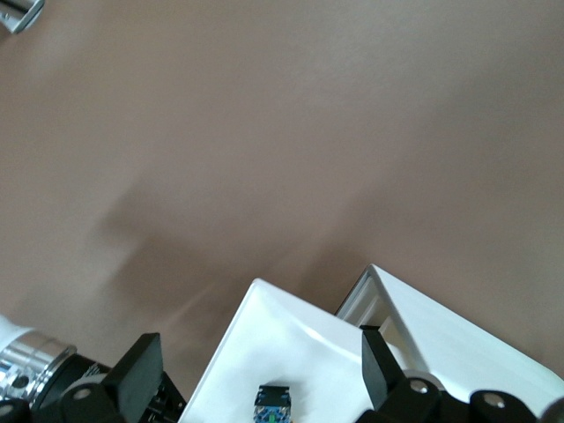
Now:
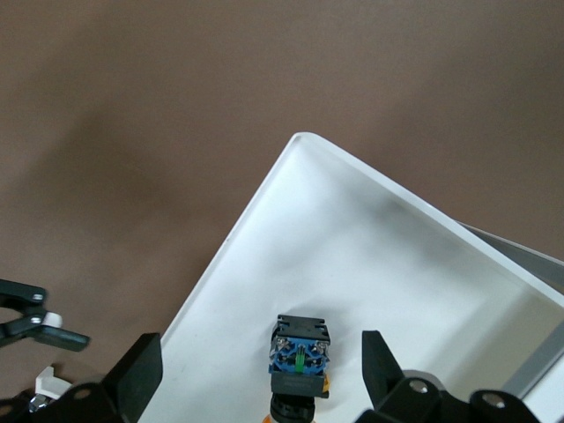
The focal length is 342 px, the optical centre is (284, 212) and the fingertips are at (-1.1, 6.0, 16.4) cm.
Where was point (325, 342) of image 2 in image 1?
[287, 407]
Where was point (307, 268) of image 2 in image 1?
[275, 357]
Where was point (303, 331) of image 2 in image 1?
[274, 400]
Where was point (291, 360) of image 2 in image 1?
[266, 419]
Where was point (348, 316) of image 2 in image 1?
[306, 385]
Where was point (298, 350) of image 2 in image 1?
[270, 413]
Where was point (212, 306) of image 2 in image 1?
[216, 384]
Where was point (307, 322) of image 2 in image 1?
[278, 392]
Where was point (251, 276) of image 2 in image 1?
[240, 365]
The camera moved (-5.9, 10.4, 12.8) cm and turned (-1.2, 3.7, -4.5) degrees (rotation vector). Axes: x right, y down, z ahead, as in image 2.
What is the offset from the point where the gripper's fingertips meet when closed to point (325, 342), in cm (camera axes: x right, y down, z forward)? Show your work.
Same point in image 1: (287, 407)
Lens distortion: small
Corrected for the turn = (287, 407) rotated by (1.2, -3.7, 4.5) degrees = (250, 397)
Shift in x = 250 - 325 = -75 px
Pixels from centre = 250 - 284 = -34 px
Depth = (focal length × move right - pixels from centre × move ahead) / shift = (342 × (-5.9) - (-34) × 12.8) / (-75) = (-2017.8 - (-435.2)) / (-75) = -1582.6 / (-75) = 21.1 cm
Right of the camera = (x - centre x) × depth / focal length = (325 - 284) × 21.1 / 342 = 2.5 cm
Down from the camera = (y - centre y) × depth / focal length = (342 - 212) × 21.1 / 342 = 8.0 cm
Offset = (right, down, depth) - fingertips = (2.5, 8.0, 21.1) - (-1.1, 6.0, 16.4) = (3.6, 2.0, 4.7) cm
Would closing now pinch that exact spot? no
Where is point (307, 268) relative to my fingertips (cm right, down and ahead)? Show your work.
Same point in image 1: (275, 357)
Lens distortion: small
Corrected for the turn = (275, 357) rotated by (1.2, -3.7, 4.5) degrees = (242, 347)
Shift in y = 347 - 268 = 79 px
Pixels from centre = 347 - 212 = 135 px
Depth = (focal length × move down - pixels from centre × move ahead) / shift = (342 × 10.4 - 135 × 12.8) / 79 = (3556.8 - 1728) / 79 = 1828.8 / 79 = 23.1 cm
Right of the camera = (x - centre x) × depth / focal length = (307 - 284) × 23.1 / 342 = 1.6 cm
Down from the camera = (y - centre y) × depth / focal length = (268 - 212) × 23.1 / 342 = 3.8 cm
Offset = (right, down, depth) - fingertips = (1.6, 3.8, 23.1) - (-1.1, 6.0, 16.4) = (2.7, -2.2, 6.7) cm
Would closing now pinch that exact spot? no
